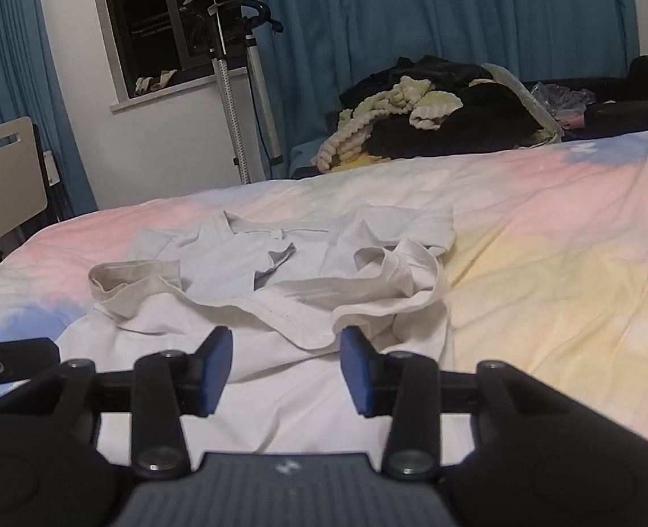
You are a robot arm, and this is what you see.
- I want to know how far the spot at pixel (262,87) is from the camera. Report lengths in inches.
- Somewhere near 50.1 inches.
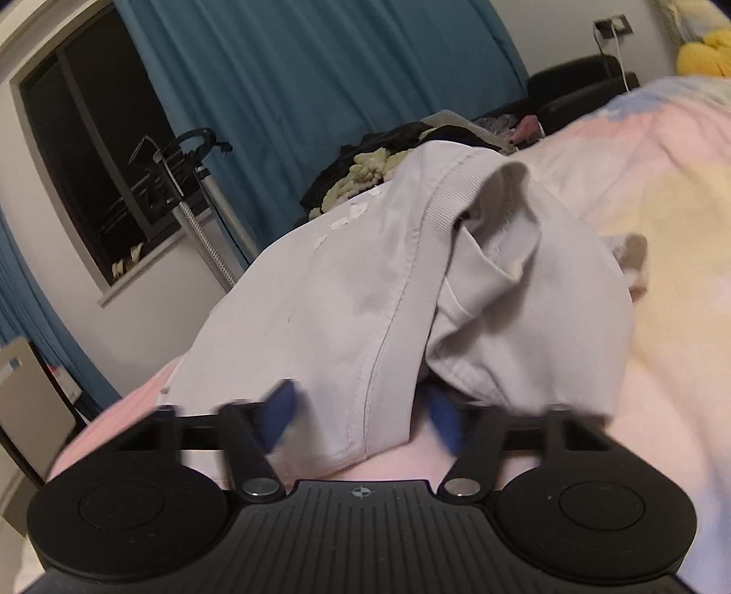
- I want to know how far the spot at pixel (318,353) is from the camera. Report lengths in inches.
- Somewhere near 6.1 inches.
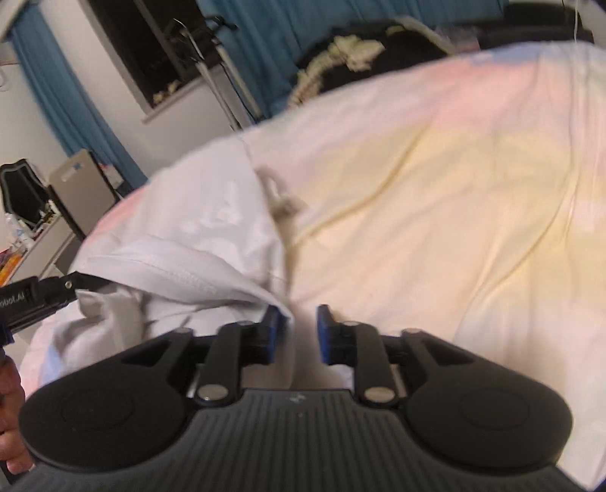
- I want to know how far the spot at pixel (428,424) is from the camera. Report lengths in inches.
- Somewhere near 1.8 inches.
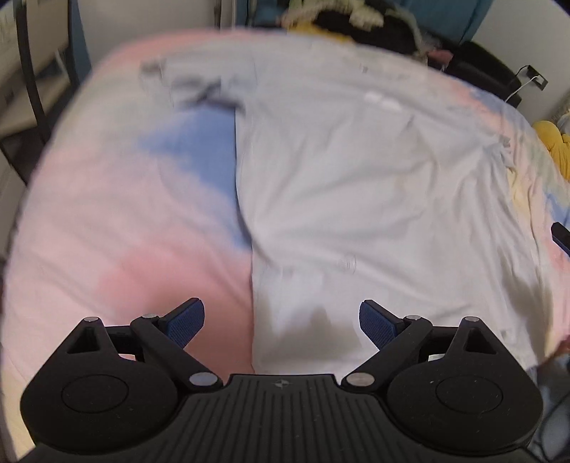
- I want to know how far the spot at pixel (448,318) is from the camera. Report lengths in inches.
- Somewhere near 9.4 inches.
